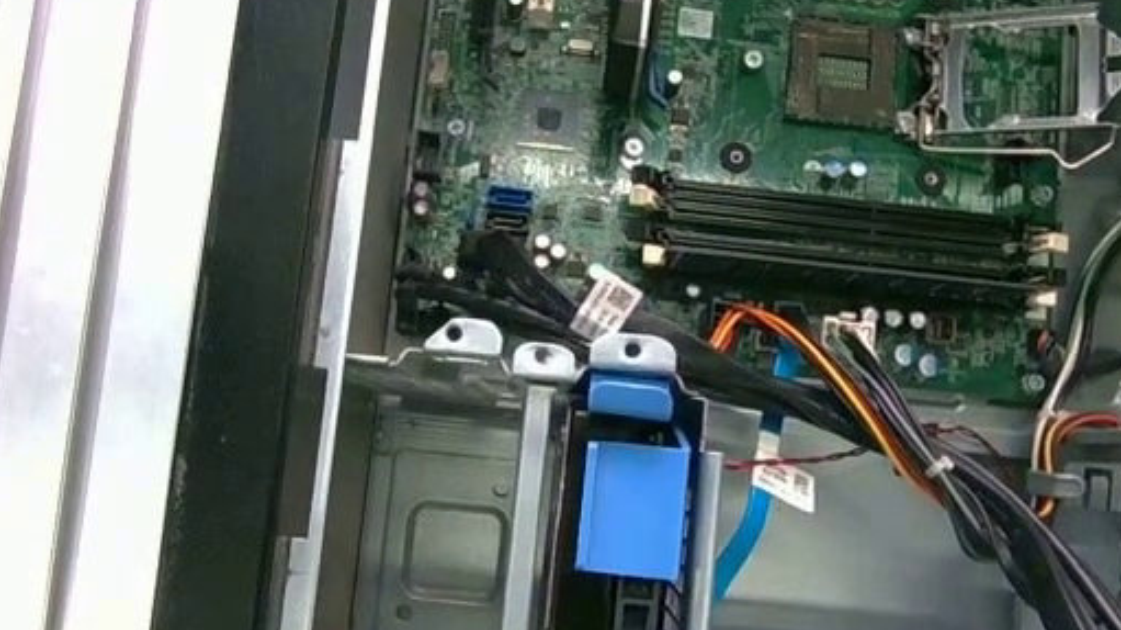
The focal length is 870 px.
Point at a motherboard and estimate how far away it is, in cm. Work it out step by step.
Pixel: (744, 62)
Edge pixels: (428, 36), (1096, 123)
Size in pixels = √((1096 - 428)² + (123 - 36)²) = 674 px
Actual size ≈ 24.4 cm
Depth = focal length × actual size / size in pixels = 870 × 24.4 / 674 = 31.5 cm
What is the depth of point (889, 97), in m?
0.329
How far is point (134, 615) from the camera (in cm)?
32.2
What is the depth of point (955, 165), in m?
0.330
